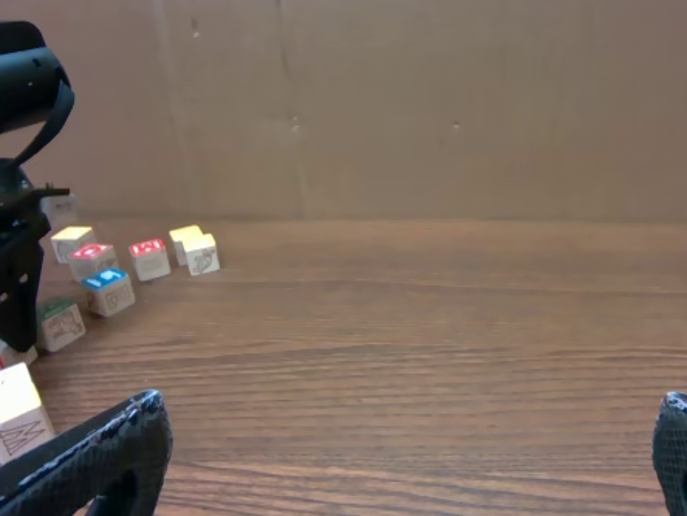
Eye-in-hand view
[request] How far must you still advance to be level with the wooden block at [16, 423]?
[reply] Approximately 155 mm.
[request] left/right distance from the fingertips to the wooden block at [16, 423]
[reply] 241 mm left.
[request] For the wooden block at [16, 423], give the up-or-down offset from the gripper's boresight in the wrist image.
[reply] 159 mm down.
